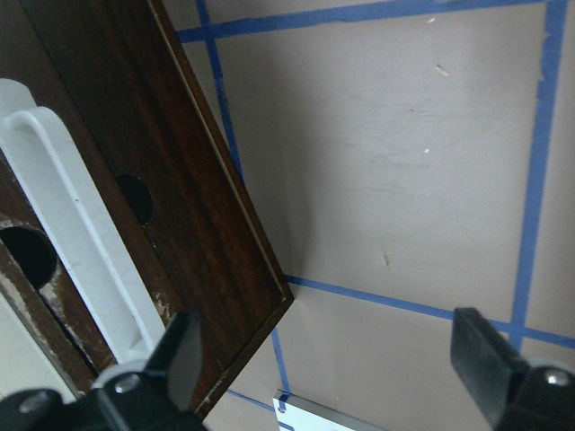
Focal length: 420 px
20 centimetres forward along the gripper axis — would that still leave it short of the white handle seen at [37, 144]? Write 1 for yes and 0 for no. 0
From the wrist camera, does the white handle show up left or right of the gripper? left
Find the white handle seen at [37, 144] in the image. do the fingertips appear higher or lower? lower
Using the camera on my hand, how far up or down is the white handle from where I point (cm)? 6.1 centimetres up
